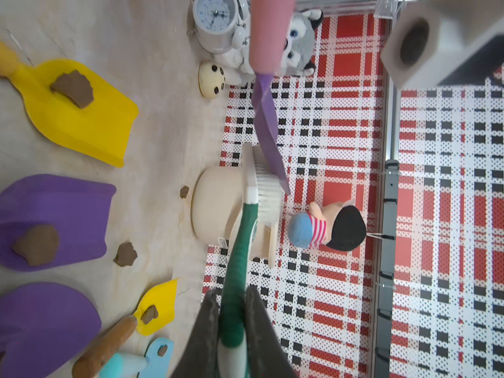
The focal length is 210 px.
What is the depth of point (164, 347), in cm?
37.6
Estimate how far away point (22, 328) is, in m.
0.164
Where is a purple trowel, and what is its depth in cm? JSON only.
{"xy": [65, 202], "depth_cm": 18.1}
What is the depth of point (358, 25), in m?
0.620
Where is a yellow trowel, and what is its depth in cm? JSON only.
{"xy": [90, 130], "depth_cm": 19.7}
